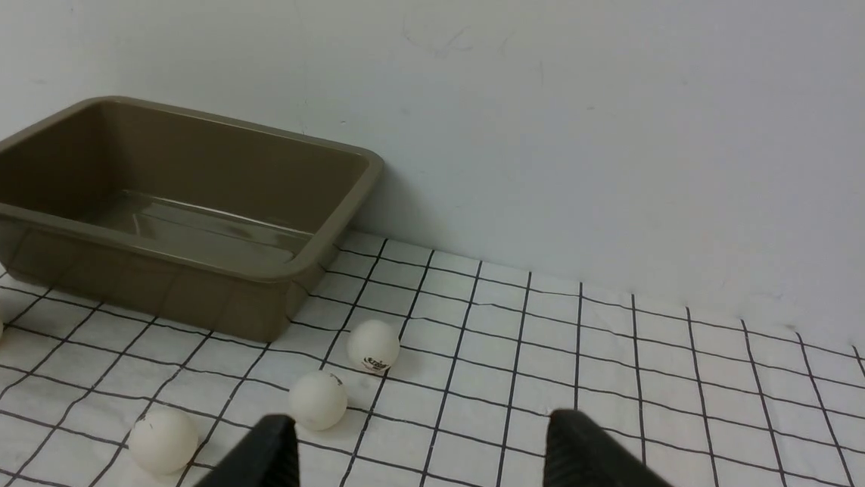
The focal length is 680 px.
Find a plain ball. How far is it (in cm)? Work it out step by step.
Position in the image: (163, 440)
Edges: (139, 465), (188, 416)
Size in pixels = sqrt((188 - 139)**2 + (465 - 416)**2) = 69 px
Physical size ~ 4.1 cm
Distance from the camera = focal length * physical size / size in pixels = 680 * 4.1 / 69 = 40.4 cm
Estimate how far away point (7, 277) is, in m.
0.593
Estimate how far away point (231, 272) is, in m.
0.479
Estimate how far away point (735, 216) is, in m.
0.589
